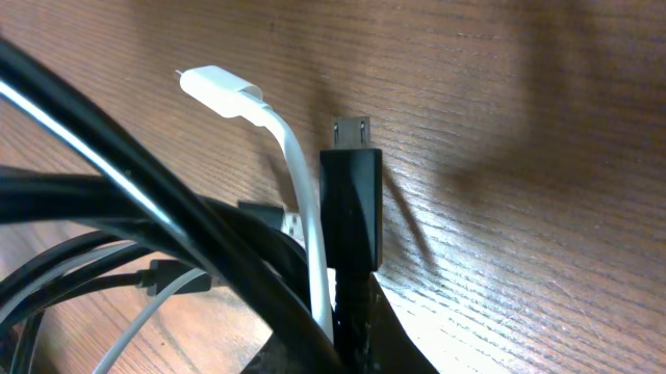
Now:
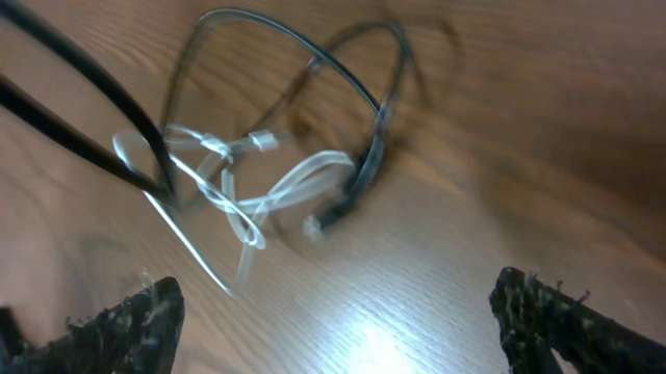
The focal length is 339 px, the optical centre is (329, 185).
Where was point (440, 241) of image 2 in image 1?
[453, 47]
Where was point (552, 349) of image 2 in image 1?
on the gripper
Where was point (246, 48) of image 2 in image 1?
out of view
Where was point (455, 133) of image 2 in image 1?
out of view
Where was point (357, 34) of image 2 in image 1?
out of view
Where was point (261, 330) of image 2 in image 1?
hidden
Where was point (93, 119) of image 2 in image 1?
out of view
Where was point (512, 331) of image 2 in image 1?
on the gripper
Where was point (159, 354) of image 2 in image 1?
on the gripper
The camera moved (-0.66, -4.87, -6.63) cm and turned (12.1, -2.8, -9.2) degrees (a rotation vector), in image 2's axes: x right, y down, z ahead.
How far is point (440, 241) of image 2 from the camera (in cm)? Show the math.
Match in image 1: (453, 47)
Lens distortion: small
Corrected for the turn = (453, 47) rotated by (-12.1, 2.8, 9.2) degrees = (479, 144)
Parallax in y = 144 - 241 = -97 px
Pixels from centre = 144 - 185 = -41 px
Depth = (focal length * move down - pixels from centre * move ahead) / parallax = (339 * (-4.87) - (-41) * (-6.63)) / (-97) = (-1650.93 - 271.83) / (-97) = -1922.76 / (-97) = 19.8 cm
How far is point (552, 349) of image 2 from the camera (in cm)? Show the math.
Match in image 1: it moves with the camera, so can't triangulate
Estimated depth ~ 8.2 cm
